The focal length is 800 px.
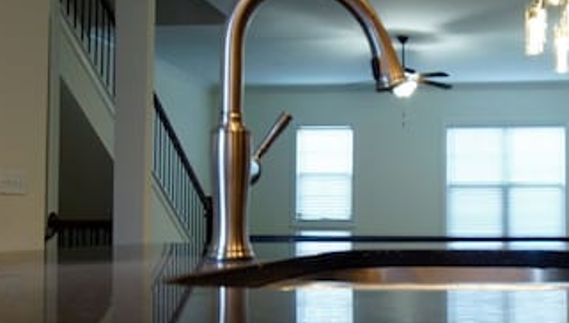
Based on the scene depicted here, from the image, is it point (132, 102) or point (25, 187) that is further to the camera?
point (132, 102)

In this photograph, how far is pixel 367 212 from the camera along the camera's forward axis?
33.9ft

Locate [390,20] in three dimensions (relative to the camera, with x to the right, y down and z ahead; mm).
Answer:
(899, -1191, 6690)

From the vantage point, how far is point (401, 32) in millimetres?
7143

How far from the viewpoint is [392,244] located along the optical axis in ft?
6.18

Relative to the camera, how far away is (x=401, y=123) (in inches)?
406

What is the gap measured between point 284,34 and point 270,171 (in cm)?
359

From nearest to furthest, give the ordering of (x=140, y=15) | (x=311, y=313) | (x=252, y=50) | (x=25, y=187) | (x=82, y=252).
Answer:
(x=311, y=313) → (x=82, y=252) → (x=25, y=187) → (x=140, y=15) → (x=252, y=50)

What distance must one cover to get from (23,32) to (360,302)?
3.43 m

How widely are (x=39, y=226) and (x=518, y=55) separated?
5796 millimetres

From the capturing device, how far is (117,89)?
4.71 meters

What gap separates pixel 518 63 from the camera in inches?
340

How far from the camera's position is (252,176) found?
1199 mm

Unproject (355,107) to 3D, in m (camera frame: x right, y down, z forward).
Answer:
(0.93, -0.71, 10.40)

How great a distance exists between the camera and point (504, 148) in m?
10.2

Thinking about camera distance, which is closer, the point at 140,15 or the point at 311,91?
the point at 140,15

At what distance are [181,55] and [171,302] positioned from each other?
7.78m

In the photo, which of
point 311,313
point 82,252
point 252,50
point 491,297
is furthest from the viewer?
point 252,50

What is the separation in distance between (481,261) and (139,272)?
0.73 meters

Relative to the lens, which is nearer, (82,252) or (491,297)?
(491,297)

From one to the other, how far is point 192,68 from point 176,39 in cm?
160

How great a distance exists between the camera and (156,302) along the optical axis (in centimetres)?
70

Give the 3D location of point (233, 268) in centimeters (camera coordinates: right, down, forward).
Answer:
(-7, 14, 104)
